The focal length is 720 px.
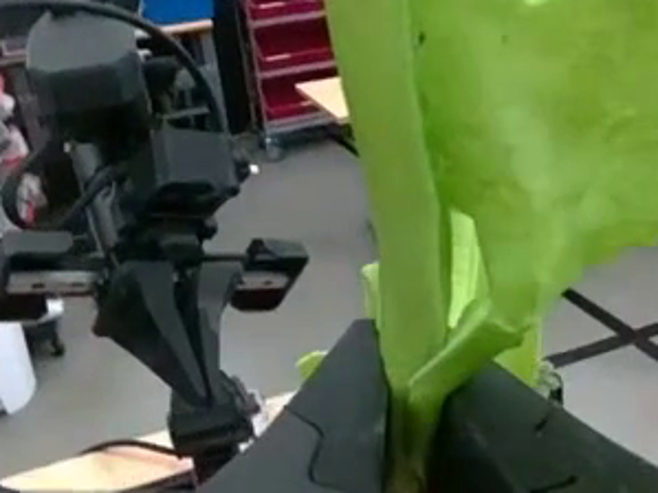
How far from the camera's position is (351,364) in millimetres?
87

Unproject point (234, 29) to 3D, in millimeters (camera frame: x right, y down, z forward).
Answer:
(-581, -1332, 4319)

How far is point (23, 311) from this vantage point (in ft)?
1.233

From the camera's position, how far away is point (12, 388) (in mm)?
2436

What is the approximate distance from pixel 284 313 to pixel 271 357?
0.298m

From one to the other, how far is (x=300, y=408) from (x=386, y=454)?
0.011 metres

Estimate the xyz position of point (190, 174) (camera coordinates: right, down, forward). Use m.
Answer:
(-0.074, -0.038, 0.379)

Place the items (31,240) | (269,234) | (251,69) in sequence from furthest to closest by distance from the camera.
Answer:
(251,69) > (269,234) > (31,240)

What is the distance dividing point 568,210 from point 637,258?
314.4 centimetres

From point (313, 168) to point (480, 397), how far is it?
14.238ft

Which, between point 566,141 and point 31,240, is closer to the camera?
point 566,141

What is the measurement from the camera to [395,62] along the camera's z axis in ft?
0.230

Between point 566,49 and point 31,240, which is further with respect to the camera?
point 31,240

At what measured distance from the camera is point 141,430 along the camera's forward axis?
7.448ft

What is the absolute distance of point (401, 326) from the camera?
0.084m

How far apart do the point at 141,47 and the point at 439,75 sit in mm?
369

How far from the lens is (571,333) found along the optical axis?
2528mm

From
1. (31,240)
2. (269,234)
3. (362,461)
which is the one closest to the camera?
(362,461)

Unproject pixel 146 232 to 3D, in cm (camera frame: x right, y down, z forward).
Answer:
(-10.0, -0.8, 39.0)

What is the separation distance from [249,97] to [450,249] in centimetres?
454.2

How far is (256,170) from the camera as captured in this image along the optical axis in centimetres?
430.3

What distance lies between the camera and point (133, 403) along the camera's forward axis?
239.3 cm

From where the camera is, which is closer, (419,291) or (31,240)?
(419,291)
